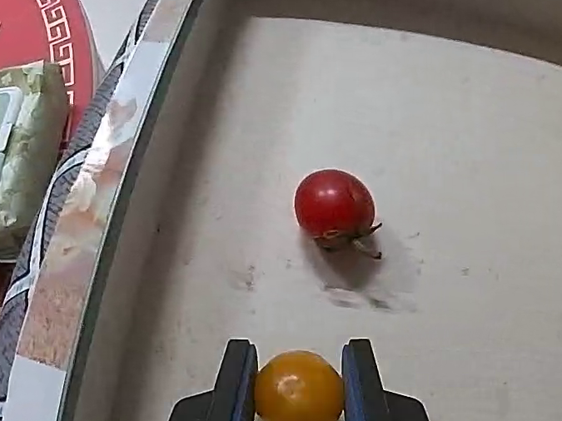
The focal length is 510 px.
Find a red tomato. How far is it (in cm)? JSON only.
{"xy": [334, 202], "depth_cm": 13.8}
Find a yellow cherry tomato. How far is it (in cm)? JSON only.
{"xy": [300, 393], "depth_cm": 11.0}
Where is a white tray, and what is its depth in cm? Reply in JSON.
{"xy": [504, 271], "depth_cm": 15.2}
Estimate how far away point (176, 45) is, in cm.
14.6
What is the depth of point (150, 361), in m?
0.140
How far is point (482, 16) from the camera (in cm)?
19.1
